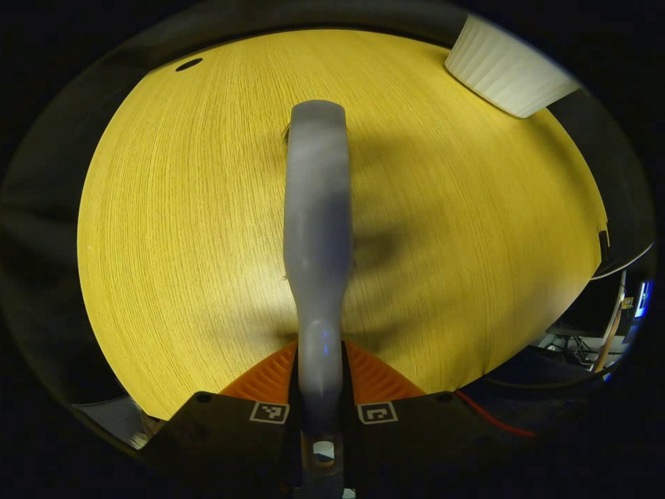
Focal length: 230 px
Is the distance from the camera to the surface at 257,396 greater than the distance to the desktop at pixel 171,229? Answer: nope
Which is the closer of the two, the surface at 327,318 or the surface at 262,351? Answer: the surface at 327,318
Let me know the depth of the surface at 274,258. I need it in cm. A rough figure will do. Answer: 14 cm
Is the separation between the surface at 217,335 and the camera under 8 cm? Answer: nope
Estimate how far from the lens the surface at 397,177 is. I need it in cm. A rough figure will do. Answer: 15 cm
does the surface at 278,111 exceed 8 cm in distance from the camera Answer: yep
